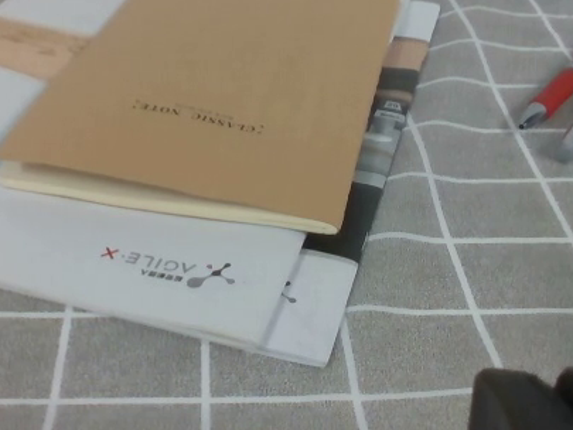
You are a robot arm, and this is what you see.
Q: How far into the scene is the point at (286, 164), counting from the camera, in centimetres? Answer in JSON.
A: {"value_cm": 35.6}
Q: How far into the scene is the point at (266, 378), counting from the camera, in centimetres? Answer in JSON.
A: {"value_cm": 28.3}
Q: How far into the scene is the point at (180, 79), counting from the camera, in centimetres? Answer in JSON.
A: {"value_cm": 40.1}
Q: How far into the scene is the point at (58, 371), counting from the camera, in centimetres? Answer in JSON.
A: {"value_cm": 27.9}
